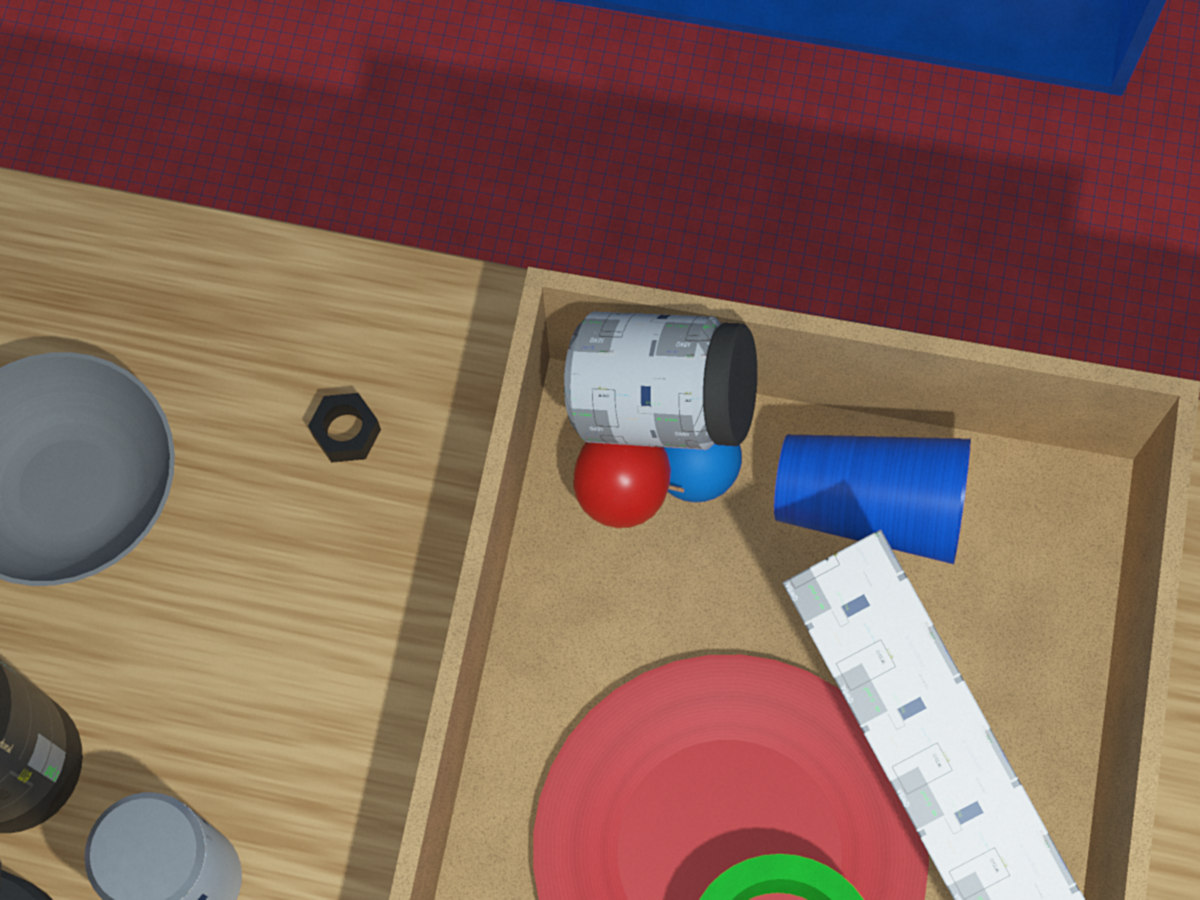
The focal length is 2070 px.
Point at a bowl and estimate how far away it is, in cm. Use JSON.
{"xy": [77, 467], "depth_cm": 132.4}
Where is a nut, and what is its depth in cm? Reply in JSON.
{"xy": [338, 409], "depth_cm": 132.5}
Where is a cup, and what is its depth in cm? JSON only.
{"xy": [876, 489], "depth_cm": 120.2}
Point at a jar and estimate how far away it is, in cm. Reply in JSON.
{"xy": [661, 380], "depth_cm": 117.1}
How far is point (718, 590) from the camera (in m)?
1.29
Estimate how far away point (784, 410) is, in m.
1.33
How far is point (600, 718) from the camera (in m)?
1.25
